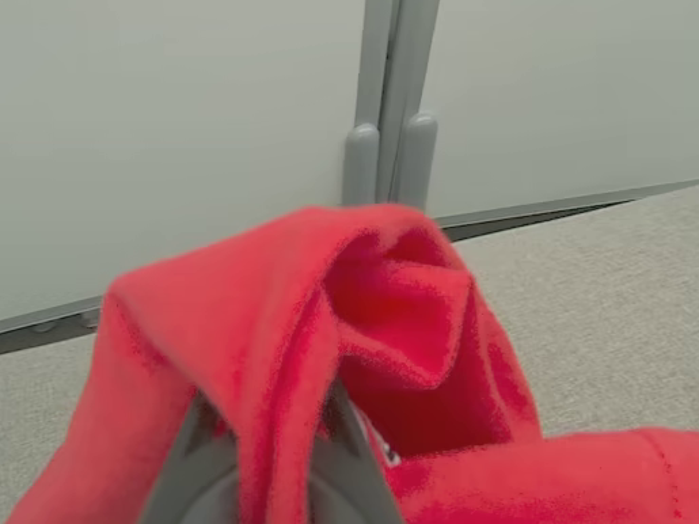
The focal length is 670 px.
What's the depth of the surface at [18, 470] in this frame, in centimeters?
29

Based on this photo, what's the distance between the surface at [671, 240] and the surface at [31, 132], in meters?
0.53

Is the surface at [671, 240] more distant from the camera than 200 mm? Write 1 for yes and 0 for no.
1

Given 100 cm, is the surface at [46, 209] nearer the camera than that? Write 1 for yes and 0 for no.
1

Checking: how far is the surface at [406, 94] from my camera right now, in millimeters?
758

